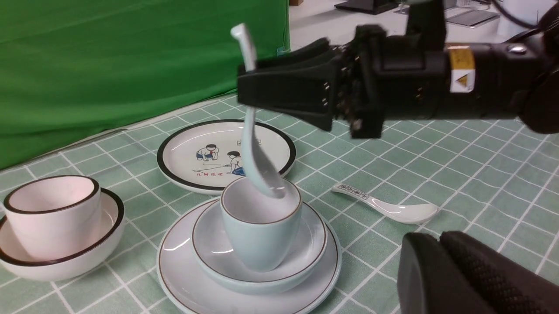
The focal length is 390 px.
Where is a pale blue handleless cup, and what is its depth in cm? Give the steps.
Location: (260, 216)
Edges: (223, 223), (298, 226)
Apparent size = √((298 - 223)² + (226 - 223)²) = 75 px
Real size ≈ 6.6 cm
Depth = focal length · real size / apparent size = 390 · 6.6 / 75 = 34.3 cm
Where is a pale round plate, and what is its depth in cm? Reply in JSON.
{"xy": [198, 153], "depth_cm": 57.5}
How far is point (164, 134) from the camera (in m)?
0.626
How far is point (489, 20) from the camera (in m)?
1.386
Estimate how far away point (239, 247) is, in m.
0.358
